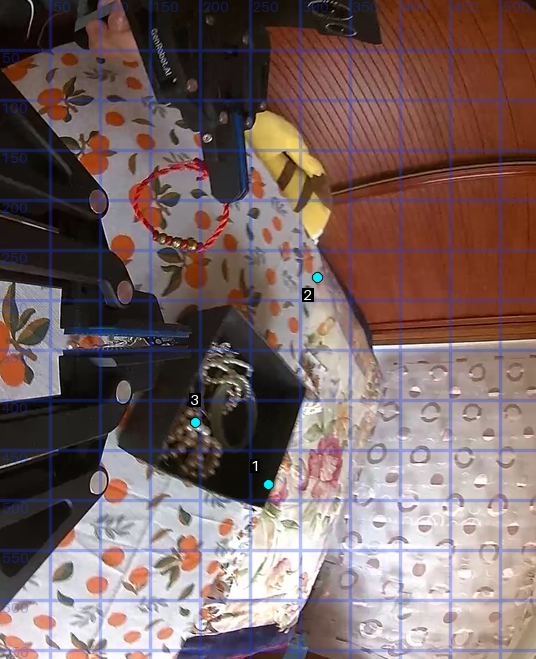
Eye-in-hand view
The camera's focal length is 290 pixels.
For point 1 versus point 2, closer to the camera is point 1.
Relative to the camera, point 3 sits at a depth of 19.6 cm.
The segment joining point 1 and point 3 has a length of 9.3 cm.
